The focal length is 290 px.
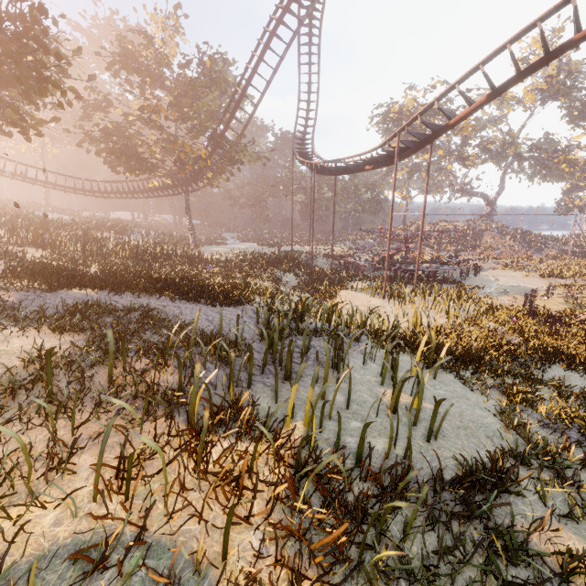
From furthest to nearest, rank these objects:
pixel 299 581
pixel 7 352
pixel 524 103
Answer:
pixel 524 103, pixel 7 352, pixel 299 581

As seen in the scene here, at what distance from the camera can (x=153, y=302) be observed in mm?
10172

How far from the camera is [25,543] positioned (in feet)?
7.98

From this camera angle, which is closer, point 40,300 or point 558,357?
point 40,300

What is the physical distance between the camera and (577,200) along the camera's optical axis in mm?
65688

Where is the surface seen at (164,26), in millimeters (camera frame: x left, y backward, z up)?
(12273, -27953, 25464)

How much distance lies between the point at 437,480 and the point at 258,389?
9.93ft

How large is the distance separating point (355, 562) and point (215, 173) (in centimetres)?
2980

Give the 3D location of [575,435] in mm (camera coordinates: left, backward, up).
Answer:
(-4948, -5133, -2494)

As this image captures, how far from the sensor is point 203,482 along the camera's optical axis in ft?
10.7

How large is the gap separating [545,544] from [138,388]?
18.4 feet

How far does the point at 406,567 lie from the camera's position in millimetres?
2408

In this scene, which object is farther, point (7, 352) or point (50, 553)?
point (7, 352)

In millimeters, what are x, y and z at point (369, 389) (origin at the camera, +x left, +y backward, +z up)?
(-1540, -5902, -1946)

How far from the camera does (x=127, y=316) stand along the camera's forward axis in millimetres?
8367

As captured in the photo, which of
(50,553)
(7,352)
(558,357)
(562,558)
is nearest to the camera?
(50,553)

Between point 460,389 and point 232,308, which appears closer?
point 460,389

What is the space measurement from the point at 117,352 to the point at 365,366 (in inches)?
211

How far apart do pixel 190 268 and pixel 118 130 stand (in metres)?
14.5

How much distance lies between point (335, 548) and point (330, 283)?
21562mm

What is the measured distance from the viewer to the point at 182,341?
7.16 metres

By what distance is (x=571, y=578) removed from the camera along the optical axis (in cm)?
280

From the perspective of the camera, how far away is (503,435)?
16.1ft
